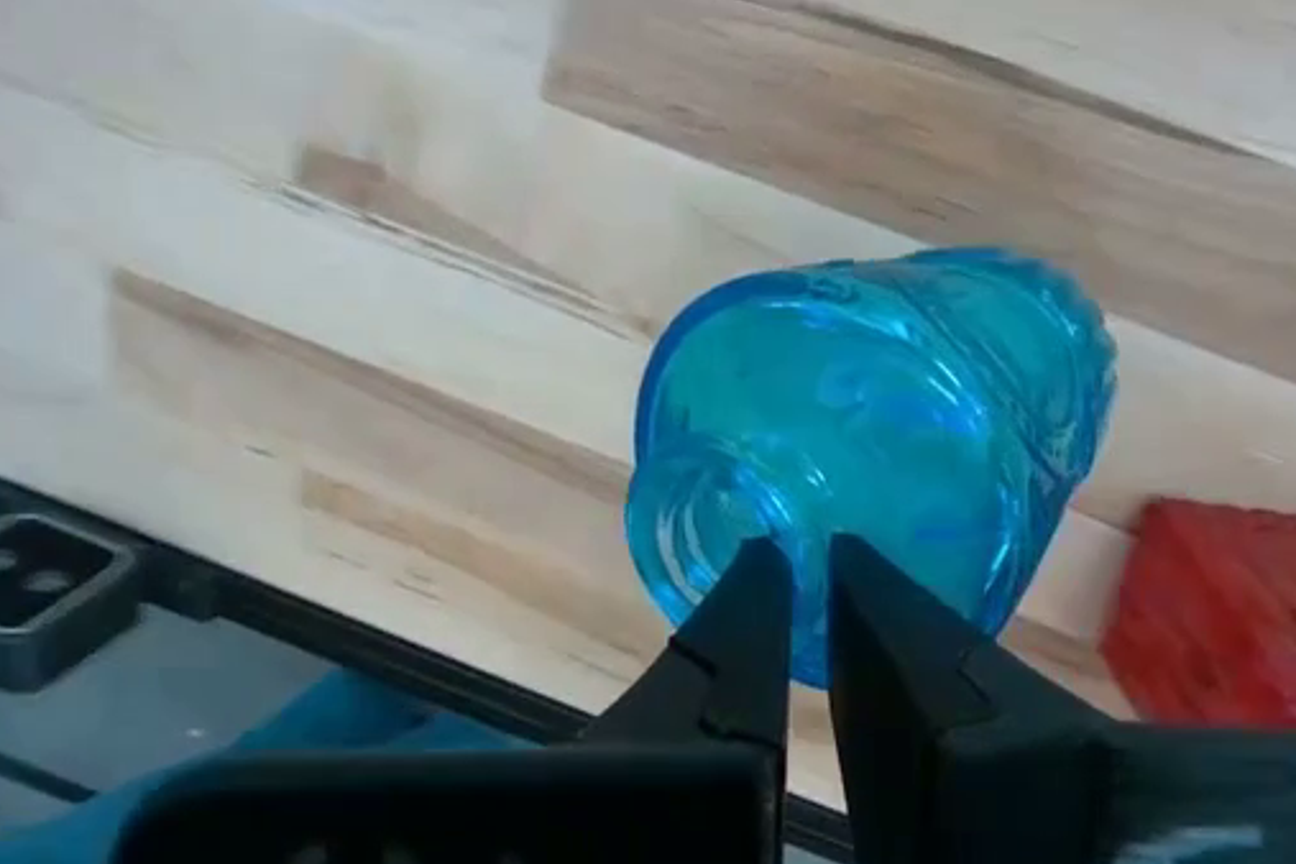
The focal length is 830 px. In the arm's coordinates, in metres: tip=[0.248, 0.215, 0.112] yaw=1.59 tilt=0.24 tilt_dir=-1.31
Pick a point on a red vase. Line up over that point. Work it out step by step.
Red vase: pixel (1276, 622)
Going straight down, the gripper lands at: (872, 323)
Gap right in the picture: about 0.094 m
Gap up in the picture: about -0.049 m
Picture right, in the arm's axes = (cos(yaw), sin(yaw)) = (cos(1.59), sin(1.59)) = (-0.019, 1.000)
Picture up, in the arm's axes = (-sin(yaw), cos(yaw)) = (-1.000, -0.019)
Move = gap right * picture right + gap up * picture up = 0.094 * (-0.019, 1.000) + (-0.049) * (-1.000, -0.019) = (0.047, 0.095) m
Goal = tip + move = (0.248, 0.215) + (0.047, 0.095) = (0.295, 0.310) m
Length of the move = sqrt(0.047^2 + 0.095^2) = 0.106 m
Lined up before moving (within 0.02 m)? 0.106 >= 0.02, so no
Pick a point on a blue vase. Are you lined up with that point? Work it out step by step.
Blue vase: pixel (865, 446)
Going straight down, the gripper lands at: (872, 323)
Gap right in the picture: about 0.006 m
Gap up in the picture: about 0.014 m (as if seen from straight overhead; perspective puts the point's pixel below the landing spot)
Picture right, in the arm's axes = (cos(yaw), sin(yaw)) = (cos(1.59), sin(1.59)) = (-0.019, 1.000)
Picture up, in the arm's axes = (-sin(yaw), cos(yaw)) = (-1.000, -0.019)
Move = gap right * picture right + gap up * picture up = 0.006 * (-0.019, 1.000) + 0.014 * (-1.000, -0.019) = (-0.014, 0.006) m
Goal = tip + move = (0.248, 0.215) + (-0.014, 0.006) = (0.234, 0.221) m
Length of the move = sqrt((-0.014)^2 + 0.006^2) = 0.015 m
Lined up (within 0.02 m)? 0.015 < 0.02, so yes
